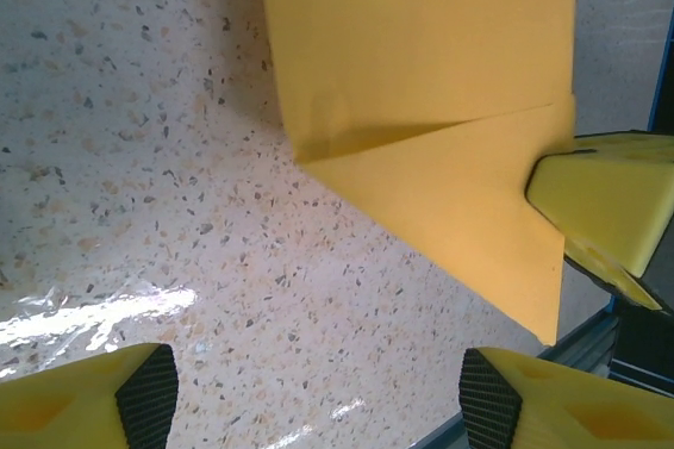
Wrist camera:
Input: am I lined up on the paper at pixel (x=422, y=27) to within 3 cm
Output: no
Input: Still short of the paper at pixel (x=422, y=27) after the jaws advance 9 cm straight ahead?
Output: no
